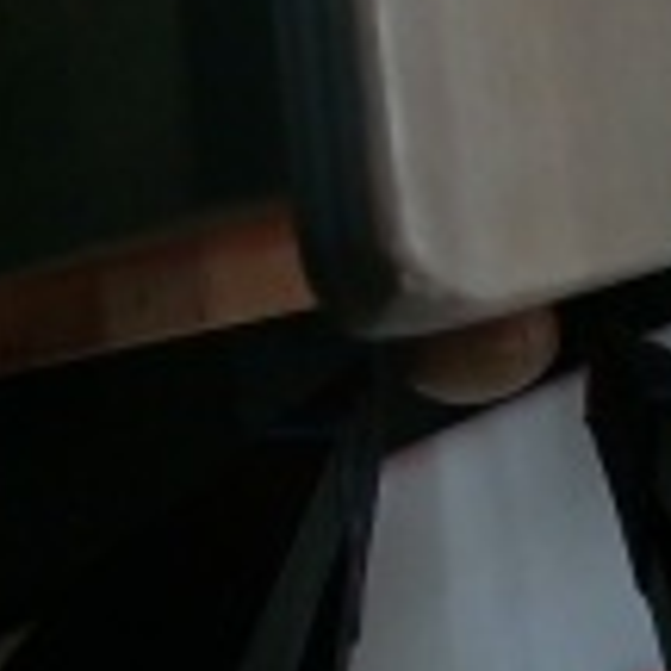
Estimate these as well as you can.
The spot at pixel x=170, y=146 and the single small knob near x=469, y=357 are 5 centimeters apart.
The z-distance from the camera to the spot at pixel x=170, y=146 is 9 centimeters.
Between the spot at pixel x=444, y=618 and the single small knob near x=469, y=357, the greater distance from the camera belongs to the spot at pixel x=444, y=618.
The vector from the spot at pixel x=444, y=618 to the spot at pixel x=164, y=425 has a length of 7 centimeters.
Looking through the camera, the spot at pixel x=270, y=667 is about 9 centimeters away.
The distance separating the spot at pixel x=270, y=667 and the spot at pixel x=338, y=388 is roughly 5 centimeters.
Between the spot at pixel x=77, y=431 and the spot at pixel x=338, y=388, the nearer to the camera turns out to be the spot at pixel x=338, y=388.
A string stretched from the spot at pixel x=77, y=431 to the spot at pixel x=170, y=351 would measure 2 centimeters.
